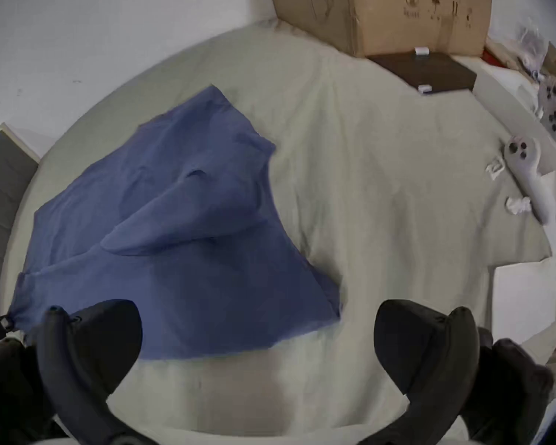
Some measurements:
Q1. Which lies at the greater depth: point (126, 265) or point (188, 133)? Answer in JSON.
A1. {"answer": "point (188, 133)"}

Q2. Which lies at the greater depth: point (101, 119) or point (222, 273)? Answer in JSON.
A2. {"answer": "point (101, 119)"}

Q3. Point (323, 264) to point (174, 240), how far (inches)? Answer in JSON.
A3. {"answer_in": 5.7}

